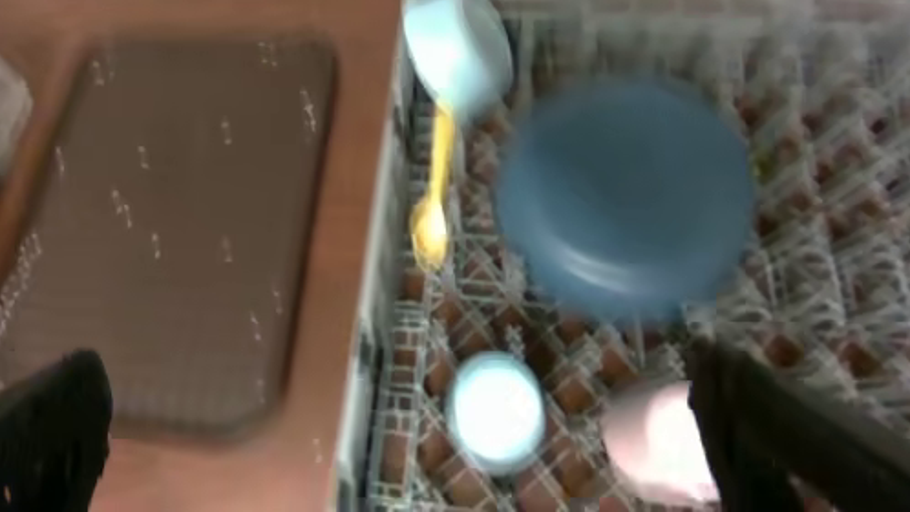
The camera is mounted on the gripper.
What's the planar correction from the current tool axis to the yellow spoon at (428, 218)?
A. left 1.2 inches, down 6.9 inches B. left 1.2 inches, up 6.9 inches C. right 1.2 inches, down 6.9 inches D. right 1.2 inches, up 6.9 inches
C

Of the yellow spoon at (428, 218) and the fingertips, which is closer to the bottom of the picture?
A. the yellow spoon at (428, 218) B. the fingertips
B

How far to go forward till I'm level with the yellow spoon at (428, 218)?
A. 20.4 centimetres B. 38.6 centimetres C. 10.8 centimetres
B

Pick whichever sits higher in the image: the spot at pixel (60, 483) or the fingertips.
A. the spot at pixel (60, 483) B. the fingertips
B

